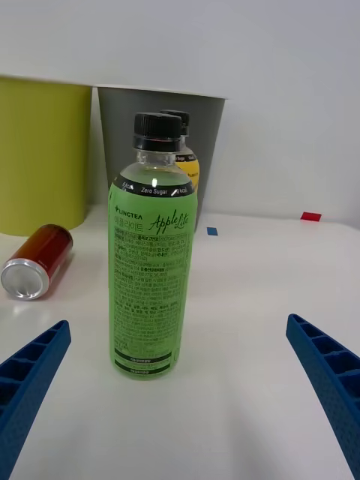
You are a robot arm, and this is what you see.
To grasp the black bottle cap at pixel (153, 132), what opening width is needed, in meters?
0.028m
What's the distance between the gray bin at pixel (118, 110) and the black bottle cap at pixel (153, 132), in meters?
0.259m
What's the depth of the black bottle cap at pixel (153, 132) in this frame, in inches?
6.9in
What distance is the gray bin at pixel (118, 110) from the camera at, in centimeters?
39.8cm
